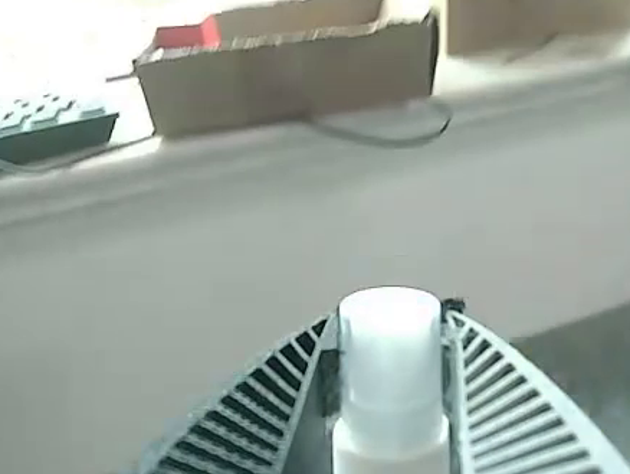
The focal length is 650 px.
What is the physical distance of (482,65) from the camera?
50.6 cm

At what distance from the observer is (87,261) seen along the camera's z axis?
47.3cm

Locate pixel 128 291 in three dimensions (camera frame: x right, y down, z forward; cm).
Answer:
(-13.6, 4.0, 49.1)

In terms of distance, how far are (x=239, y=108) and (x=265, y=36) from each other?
11.0 cm

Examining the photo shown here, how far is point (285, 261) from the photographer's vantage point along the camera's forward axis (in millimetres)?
518

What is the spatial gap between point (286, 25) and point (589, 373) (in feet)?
1.32

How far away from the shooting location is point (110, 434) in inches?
21.05

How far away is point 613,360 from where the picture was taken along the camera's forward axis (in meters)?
0.59

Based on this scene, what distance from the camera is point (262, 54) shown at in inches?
15.80

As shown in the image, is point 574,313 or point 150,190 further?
point 574,313

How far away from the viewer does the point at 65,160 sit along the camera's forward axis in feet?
1.40

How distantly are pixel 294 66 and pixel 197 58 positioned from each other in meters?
0.06

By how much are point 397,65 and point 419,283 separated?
0.716ft

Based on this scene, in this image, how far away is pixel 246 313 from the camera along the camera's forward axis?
528 millimetres

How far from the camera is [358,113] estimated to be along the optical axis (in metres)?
0.43

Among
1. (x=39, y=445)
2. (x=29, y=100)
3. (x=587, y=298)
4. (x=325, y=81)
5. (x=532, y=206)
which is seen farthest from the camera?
(x=587, y=298)

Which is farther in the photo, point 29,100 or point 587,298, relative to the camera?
point 587,298

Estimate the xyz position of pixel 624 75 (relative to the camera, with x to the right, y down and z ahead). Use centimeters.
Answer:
(24.9, -13.0, 50.4)

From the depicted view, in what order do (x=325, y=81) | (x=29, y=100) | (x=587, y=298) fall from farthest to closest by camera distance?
1. (x=587, y=298)
2. (x=29, y=100)
3. (x=325, y=81)

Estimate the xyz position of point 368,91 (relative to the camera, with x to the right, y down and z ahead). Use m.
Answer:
(0.035, -0.095, 0.422)

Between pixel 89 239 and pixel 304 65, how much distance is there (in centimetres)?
19.4

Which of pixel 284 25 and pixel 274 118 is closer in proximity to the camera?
pixel 274 118

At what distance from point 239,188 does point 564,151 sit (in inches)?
11.05
